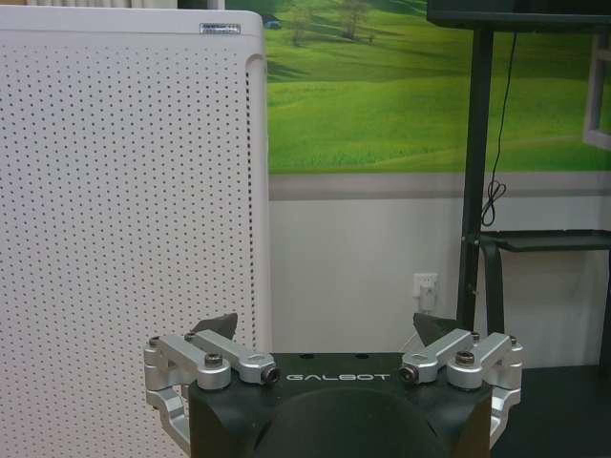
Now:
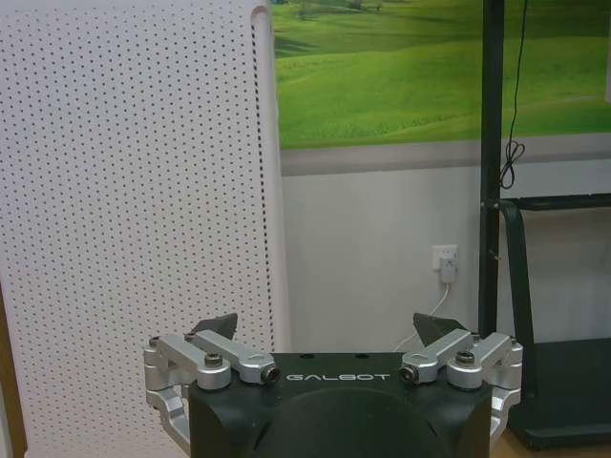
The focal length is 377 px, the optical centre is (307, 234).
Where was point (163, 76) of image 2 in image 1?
[154, 119]
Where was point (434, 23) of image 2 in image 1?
[425, 57]
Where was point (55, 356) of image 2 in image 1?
[33, 392]
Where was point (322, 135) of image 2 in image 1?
[310, 161]
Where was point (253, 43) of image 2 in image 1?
[247, 90]
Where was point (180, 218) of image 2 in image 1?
[167, 259]
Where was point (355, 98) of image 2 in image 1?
[344, 127]
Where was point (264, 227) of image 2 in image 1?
[251, 271]
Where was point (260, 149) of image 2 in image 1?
[249, 194]
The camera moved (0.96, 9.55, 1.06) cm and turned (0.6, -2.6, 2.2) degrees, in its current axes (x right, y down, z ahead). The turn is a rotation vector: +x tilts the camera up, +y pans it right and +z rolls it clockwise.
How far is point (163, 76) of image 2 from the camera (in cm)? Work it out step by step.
Match in image 1: (154, 119)
Lens distortion: small
With the camera's turn undone = (154, 119) rotated by (-0.6, 2.6, -2.2) degrees = (170, 131)
Parallax in y = 131 - 76 = 55 px
Pixels from centre = 131 - 234 = -103 px
Depth = (focal length * move down - pixels from centre * move ahead) / parallax = (377 * 9.55 - (-103) * 1.06) / 55 = (3600.35 - (-109.18)) / 55 = 3709.53 / 55 = 67.4 cm
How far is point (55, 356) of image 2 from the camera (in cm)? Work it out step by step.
Match in image 1: (33, 392)
Lens distortion: small
With the camera's turn undone = (33, 392) rotated by (-0.6, 2.6, -2.2) degrees = (63, 402)
Parallax in y = 402 - 356 = 46 px
Pixels from centre = 402 - 234 = 168 px
Depth = (focal length * move down - pixels from centre * move ahead) / parallax = (377 * 9.55 - 168 * 1.06) / 46 = (3600.35 - 178.08) / 46 = 3422.27 / 46 = 74.4 cm
